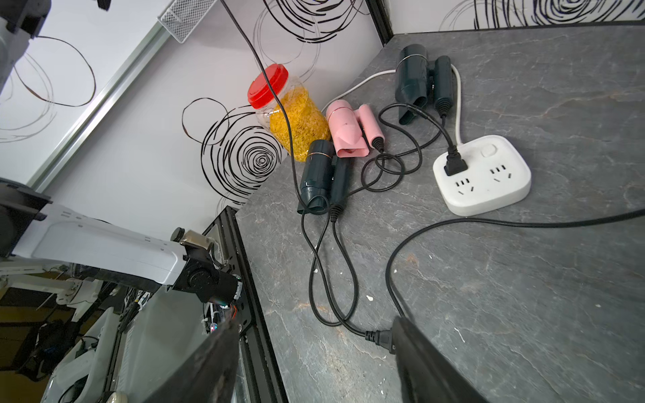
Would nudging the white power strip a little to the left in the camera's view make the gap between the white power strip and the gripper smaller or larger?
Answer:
Smaller.
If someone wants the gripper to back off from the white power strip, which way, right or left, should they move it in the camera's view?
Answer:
Left.
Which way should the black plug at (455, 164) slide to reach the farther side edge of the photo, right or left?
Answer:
Left.
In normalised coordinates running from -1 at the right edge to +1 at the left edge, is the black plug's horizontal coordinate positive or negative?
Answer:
Negative.
